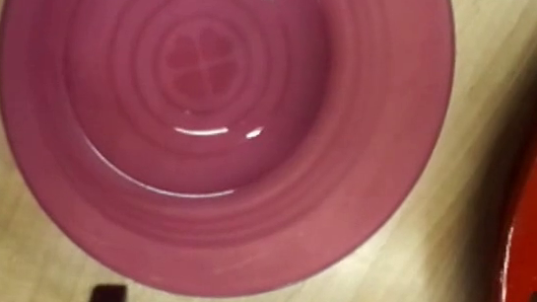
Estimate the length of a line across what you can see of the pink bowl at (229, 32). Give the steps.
True span ≈ 12.5 cm
Edge pixels: (0, 88), (449, 88)
Span in pixels = 449 - 0 = 449 px
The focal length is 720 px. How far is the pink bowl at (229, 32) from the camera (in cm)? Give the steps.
Depth = focal length × true span / span in pixels = 720 × 12.5 / 449 = 20.0 cm
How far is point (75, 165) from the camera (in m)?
0.214
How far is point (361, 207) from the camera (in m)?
0.216
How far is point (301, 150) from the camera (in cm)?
23.5
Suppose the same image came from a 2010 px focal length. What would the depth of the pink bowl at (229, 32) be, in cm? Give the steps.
Depth = focal length × true span / span in pixels = 2010 × 12.5 / 449 = 56.0 cm
